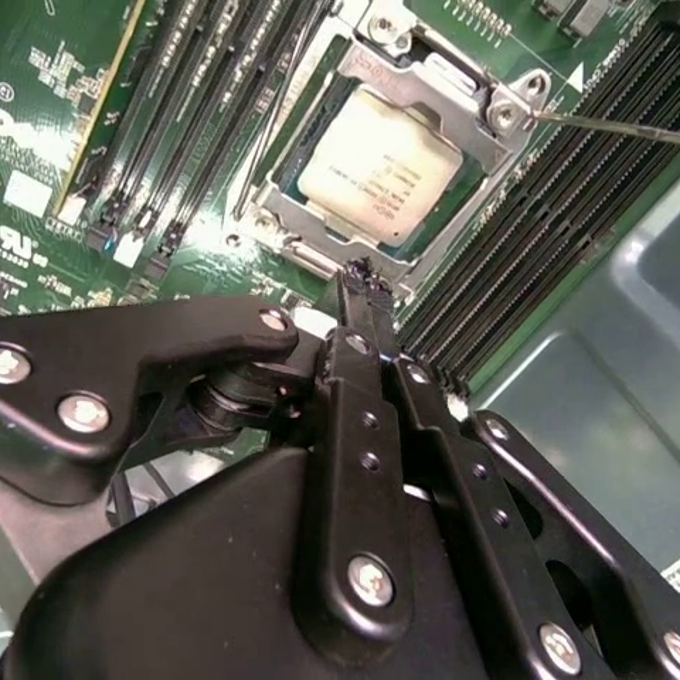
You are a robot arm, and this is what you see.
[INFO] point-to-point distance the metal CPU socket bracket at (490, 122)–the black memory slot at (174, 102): 9.7 cm
